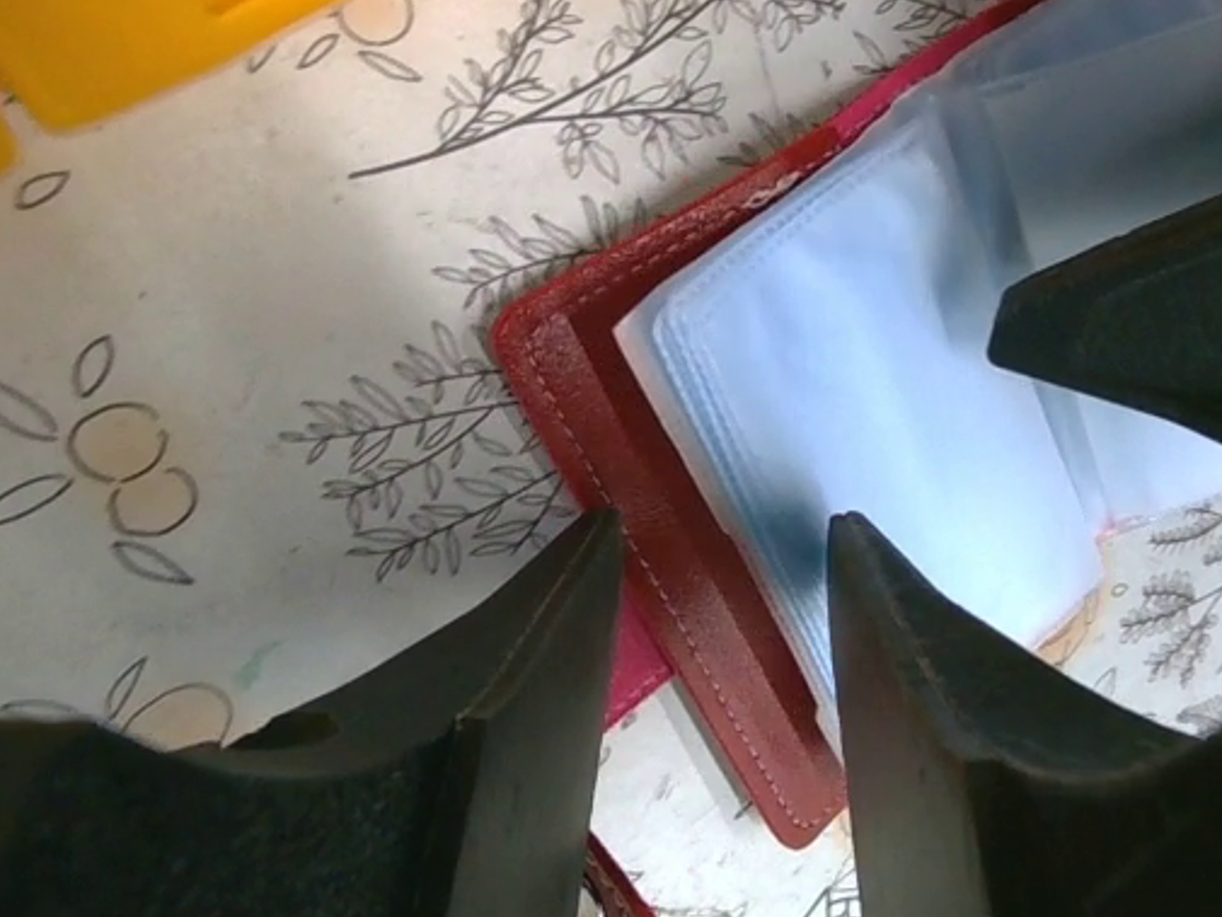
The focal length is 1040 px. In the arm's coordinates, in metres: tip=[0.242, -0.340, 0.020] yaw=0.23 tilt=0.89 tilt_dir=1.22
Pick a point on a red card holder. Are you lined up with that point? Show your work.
Red card holder: at (695, 596)
Spot straight below the gripper: (704, 517)
Offset right in the image ≈ 0.000 m
Offset up in the image ≈ -0.013 m
Image right, in the arm's axes = (cos(yaw), sin(yaw)) = (cos(0.23), sin(0.23)) = (0.974, 0.228)
Image up, in the arm's axes = (-sin(yaw), cos(yaw)) = (-0.228, 0.974)
Move = offset right × image right + offset up × image up = 0.000 × (0.974, 0.228) + (-0.013) × (-0.228, 0.974) = (0.003, -0.013) m
Target = tip + move = (0.242, -0.340) + (0.003, -0.013) = (0.245, -0.353) m
Distance to move = √(0.003² + (-0.013)²) = 0.013 m
Lined up (within 0.02 m)? 0.013 < 0.02, so yes
